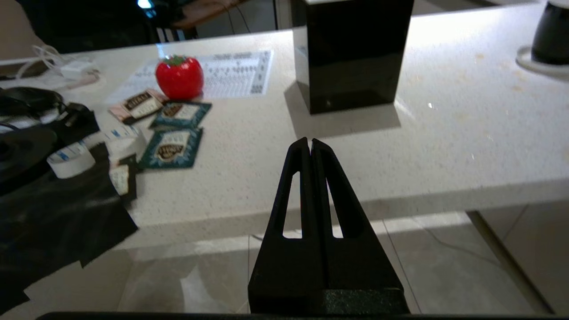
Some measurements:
depth check: the point at <368, 152> vs the point at <460, 225>, which is farther
[A] the point at <460, 225>
[B] the point at <368, 152>
Answer:
[A]
depth check: the point at <283, 142> vs the point at <148, 287>, which is farther
[A] the point at <148, 287>
[B] the point at <283, 142>
Answer:
[A]
depth check: the point at <128, 228> vs the point at <494, 14>, which is farther
[A] the point at <494, 14>
[B] the point at <128, 228>
Answer:
[A]
How far away from the viewer does the point at <411, 102> sit?
[A] 16.7 inches
[B] 36.0 inches
Answer:
[A]
How far off is the point at <128, 228> from the point at <148, 287>?
[A] 243.4 inches
[B] 79.0 inches
[C] 45.0 inches
[D] 138.7 inches
Answer:
[C]
